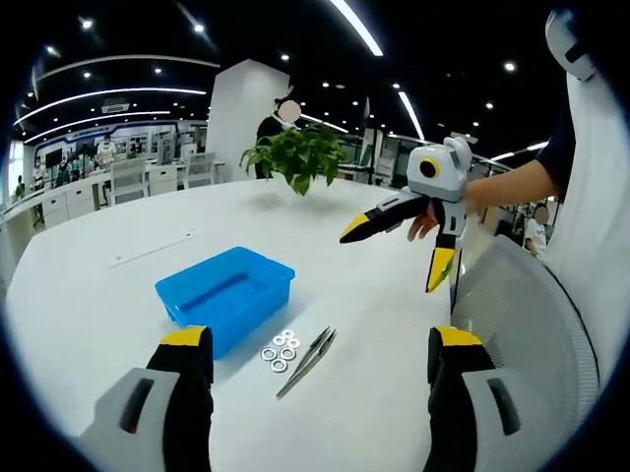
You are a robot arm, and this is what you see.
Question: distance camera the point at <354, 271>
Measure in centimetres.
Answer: 41.1 centimetres

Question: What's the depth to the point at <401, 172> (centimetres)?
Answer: 518.6 centimetres

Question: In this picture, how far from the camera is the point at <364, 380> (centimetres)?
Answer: 18.8 centimetres

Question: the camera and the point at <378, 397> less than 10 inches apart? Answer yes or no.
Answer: yes

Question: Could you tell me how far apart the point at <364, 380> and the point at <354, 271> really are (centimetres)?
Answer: 24.1 centimetres

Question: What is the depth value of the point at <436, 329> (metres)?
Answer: 0.091 metres

